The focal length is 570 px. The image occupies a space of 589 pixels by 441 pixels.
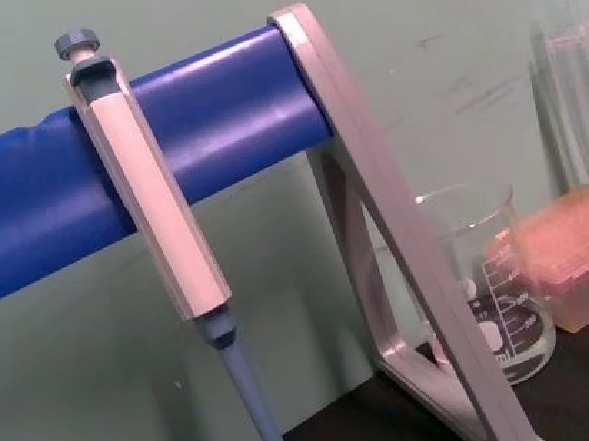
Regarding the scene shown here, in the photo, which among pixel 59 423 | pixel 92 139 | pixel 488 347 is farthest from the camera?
pixel 59 423

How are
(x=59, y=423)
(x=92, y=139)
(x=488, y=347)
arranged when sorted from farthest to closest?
1. (x=59, y=423)
2. (x=488, y=347)
3. (x=92, y=139)

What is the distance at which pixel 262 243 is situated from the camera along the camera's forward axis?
466 mm

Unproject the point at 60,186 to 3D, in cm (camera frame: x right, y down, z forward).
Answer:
(-10.1, -1.5, 25.2)

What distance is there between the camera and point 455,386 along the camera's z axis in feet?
1.35

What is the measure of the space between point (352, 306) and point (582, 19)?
361 millimetres

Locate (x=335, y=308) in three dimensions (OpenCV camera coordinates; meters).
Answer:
(0.036, 0.076, 0.495)

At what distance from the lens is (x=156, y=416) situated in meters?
0.46

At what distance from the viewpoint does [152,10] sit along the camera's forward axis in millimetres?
421

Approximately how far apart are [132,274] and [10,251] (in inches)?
7.49

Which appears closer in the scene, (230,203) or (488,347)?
(488,347)

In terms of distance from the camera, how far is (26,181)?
0.819ft

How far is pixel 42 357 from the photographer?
0.43m

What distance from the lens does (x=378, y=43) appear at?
0.47 m

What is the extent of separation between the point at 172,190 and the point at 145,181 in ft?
0.04

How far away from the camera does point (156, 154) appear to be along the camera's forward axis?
0.794 ft

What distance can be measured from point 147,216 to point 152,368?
0.25 meters

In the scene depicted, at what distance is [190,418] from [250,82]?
30.6 cm

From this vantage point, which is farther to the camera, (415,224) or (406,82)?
(406,82)

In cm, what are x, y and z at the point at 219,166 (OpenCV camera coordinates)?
(-3.5, -2.6, 27.1)

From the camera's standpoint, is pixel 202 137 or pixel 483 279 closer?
pixel 202 137

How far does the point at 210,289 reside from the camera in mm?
253

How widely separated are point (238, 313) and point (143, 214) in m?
0.24
